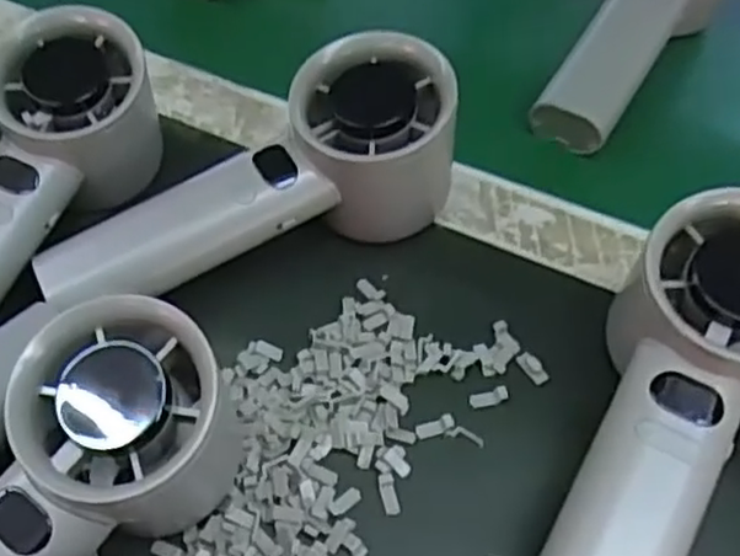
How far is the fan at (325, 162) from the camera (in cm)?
30.1
